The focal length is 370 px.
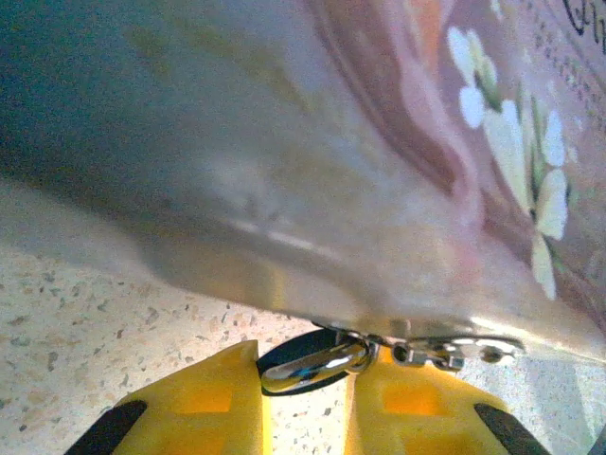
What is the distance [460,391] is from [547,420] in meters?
0.310

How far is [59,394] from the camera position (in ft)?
0.327

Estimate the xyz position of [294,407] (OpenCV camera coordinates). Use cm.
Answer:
(-0.3, 7.2, 14.6)

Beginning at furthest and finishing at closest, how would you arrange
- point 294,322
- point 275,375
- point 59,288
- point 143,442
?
1. point 294,322
2. point 59,288
3. point 275,375
4. point 143,442

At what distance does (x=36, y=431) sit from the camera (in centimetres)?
9.7

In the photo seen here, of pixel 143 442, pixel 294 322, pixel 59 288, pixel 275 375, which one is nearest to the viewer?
pixel 143 442

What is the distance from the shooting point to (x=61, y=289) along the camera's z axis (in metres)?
0.100

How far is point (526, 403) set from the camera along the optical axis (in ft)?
0.893

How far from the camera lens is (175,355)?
11.8 centimetres

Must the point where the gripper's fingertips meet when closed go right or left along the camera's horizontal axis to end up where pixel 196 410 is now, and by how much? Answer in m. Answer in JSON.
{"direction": "left", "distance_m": 0.022}

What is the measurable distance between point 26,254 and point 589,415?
46.7 centimetres

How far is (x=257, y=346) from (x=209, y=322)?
42 mm

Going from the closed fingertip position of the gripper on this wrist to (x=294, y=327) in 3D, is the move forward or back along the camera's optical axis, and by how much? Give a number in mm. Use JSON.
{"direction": "forward", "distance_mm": 53}

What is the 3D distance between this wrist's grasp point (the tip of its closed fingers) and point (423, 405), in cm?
3.2

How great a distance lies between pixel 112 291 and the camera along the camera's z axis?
10.8 centimetres

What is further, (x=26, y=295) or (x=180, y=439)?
(x=26, y=295)

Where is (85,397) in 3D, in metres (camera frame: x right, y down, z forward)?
(-0.062, 0.048, 0.103)

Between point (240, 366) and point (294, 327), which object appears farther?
point (294, 327)

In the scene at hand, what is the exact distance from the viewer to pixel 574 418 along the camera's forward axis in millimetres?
328

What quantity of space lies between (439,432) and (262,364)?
3.7cm

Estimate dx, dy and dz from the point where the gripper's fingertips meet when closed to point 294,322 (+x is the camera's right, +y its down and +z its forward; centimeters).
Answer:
(-0.5, 0.4, 5.3)

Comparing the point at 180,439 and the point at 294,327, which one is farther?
the point at 294,327

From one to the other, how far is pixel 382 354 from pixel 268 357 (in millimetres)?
25

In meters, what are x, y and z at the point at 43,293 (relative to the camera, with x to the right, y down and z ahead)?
(-0.070, 0.018, 0.098)

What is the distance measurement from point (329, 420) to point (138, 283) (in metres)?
0.100

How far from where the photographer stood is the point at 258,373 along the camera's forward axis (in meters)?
0.075

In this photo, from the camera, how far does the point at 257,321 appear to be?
137 millimetres
